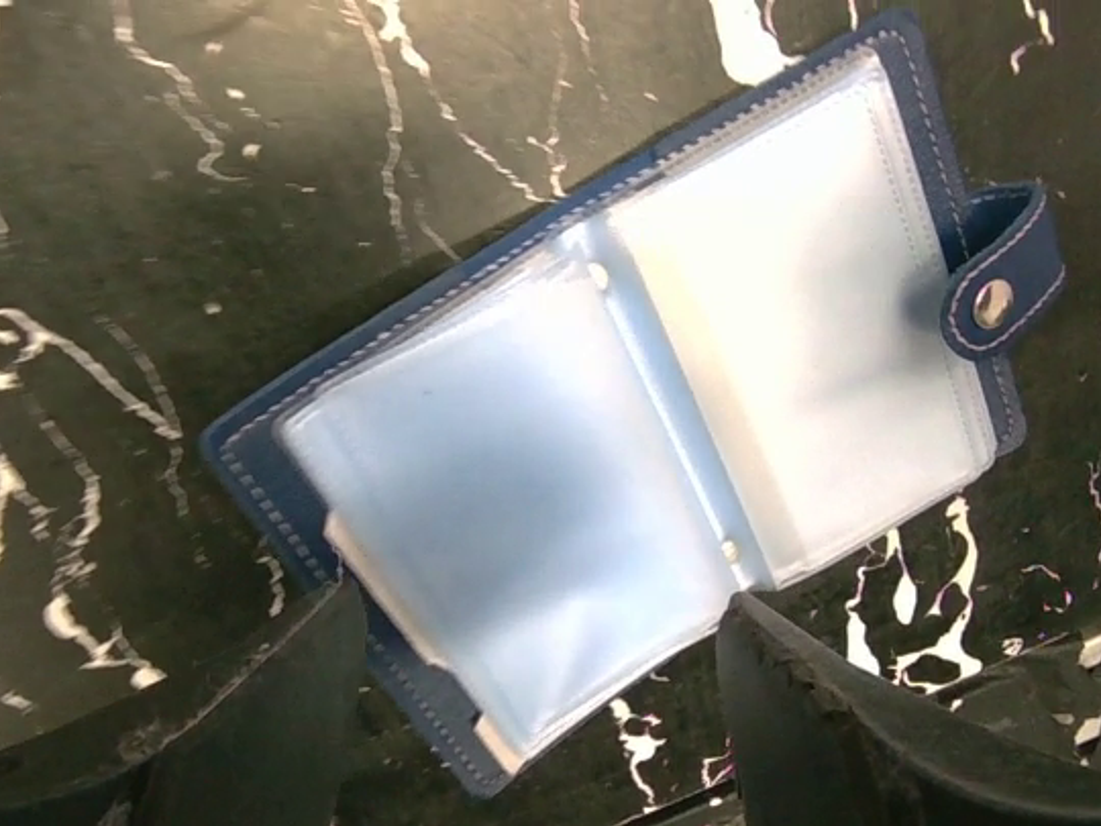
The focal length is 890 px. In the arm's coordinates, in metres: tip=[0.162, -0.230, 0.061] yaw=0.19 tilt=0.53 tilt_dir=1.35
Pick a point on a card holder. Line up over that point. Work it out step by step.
Card holder: at (655, 408)
Going straight down, the gripper lands at: (501, 534)
Gap right in the image ≈ 0.033 m
Gap up in the image ≈ 0.022 m
Image right, in the arm's axes = (cos(yaw), sin(yaw)) = (cos(0.19), sin(0.19)) = (0.982, 0.189)
Image up, in the arm's axes = (-sin(yaw), cos(yaw)) = (-0.189, 0.982)
Move = gap right · image right + gap up · image up = 0.033 · (0.982, 0.189) + 0.022 · (-0.189, 0.982) = (0.028, 0.028) m
Target = tip + move = (0.162, -0.230) + (0.028, 0.028) = (0.190, -0.202) m
Length of the move = √(0.028² + 0.028²) = 0.040 m
Lined up before moving (within 0.02 m)? 0.040 ≥ 0.02, so no
